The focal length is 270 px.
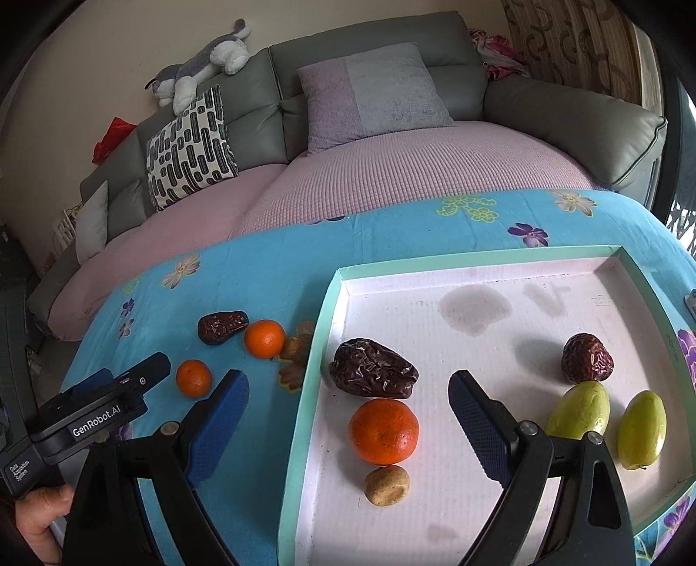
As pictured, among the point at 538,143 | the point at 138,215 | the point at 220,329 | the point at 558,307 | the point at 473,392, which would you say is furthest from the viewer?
the point at 138,215

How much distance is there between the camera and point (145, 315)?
0.326 m

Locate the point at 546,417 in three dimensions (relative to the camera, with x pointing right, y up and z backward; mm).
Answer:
(127, -75, -122)

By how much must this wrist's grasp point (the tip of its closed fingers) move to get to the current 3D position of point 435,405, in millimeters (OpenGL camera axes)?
(56, -31, -25)

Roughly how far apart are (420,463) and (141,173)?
1.531 m

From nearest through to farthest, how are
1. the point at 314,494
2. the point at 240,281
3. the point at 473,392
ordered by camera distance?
1. the point at 473,392
2. the point at 314,494
3. the point at 240,281

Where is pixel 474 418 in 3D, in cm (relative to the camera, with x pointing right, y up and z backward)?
(4.6, -4.3, -8.2)

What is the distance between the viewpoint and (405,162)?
42.8 centimetres

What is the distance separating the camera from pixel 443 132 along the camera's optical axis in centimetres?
52.2

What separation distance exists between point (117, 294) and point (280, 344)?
1.590ft

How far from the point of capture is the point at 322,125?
1.997ft

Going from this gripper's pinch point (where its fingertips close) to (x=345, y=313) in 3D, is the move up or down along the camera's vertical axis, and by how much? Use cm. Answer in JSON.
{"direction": "up", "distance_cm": 2.4}

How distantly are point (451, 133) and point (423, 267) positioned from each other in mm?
500

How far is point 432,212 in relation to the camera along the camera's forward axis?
0.996ft

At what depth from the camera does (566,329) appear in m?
0.155

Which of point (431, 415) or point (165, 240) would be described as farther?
point (165, 240)

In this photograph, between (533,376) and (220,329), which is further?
(220,329)

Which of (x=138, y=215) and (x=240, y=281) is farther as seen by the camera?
(x=138, y=215)

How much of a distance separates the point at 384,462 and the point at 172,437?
0.342ft

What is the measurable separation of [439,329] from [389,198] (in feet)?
0.862

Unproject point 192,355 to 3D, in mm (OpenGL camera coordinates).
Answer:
(-166, -60, -248)

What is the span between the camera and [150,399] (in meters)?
0.217

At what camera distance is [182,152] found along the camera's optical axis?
68.2cm

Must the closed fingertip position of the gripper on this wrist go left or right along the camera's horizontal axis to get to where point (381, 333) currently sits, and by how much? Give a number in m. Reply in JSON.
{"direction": "right", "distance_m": 0.026}

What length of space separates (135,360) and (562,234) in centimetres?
54.6

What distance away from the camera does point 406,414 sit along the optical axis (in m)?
0.129

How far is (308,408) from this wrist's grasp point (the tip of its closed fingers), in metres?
0.047
